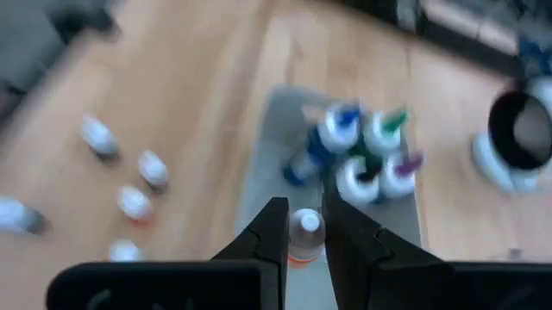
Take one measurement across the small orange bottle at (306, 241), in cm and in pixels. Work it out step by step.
True size ≈ 2.0 cm
Opposite edges: (306, 261), (308, 209)
Size in the image = sqrt((308 - 306)^2 + (261 - 209)^2) = 52 px
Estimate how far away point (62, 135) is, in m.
0.243
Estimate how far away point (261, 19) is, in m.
0.401
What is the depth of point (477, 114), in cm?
46.1
